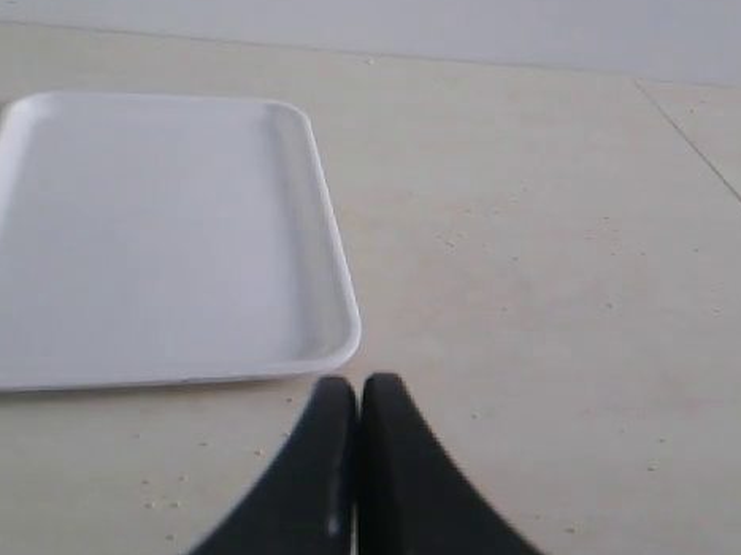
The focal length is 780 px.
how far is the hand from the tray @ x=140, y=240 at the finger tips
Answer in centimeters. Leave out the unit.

34.3

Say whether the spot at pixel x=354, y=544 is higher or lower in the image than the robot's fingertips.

lower

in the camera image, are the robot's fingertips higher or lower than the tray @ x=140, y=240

lower

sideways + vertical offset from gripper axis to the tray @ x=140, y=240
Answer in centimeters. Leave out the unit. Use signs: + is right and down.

-12.2, 9.0

